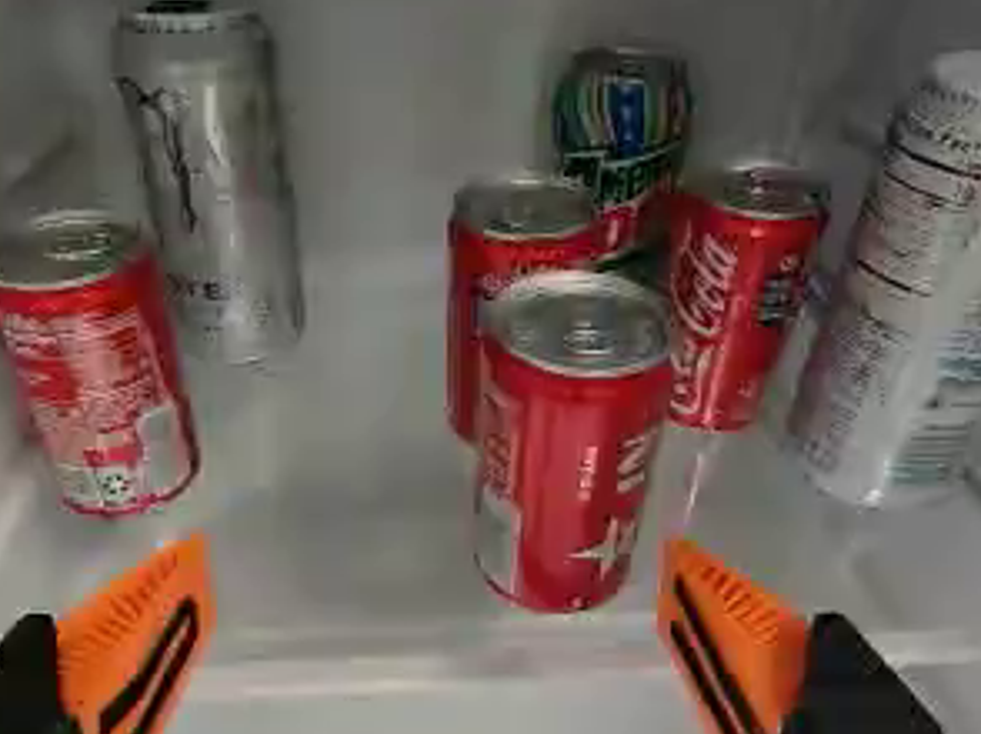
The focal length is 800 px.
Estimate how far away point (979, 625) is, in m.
0.28
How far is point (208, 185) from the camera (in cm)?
32.6
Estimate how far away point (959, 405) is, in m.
0.28
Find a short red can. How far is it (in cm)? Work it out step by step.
Location: (749, 231)
Edge pixels: (724, 428), (757, 166)
Apparent size = sqrt((757 - 724)^2 + (428 - 166)^2) = 264 px
Physical size: about 10.7 cm
Distance = focal length * physical size / apparent size = 800 * 10.7 / 264 = 32.4 cm
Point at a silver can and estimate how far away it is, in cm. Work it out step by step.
Location: (191, 61)
Edge pixels: (149, 189), (285, 168)
Apparent size = sqrt((285 - 149)^2 + (189 - 168)^2) = 138 px
Physical size: about 5.6 cm
Distance = focal length * physical size / apparent size = 800 * 5.6 / 138 = 32.5 cm
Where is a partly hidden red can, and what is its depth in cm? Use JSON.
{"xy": [75, 295], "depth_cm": 25.0}
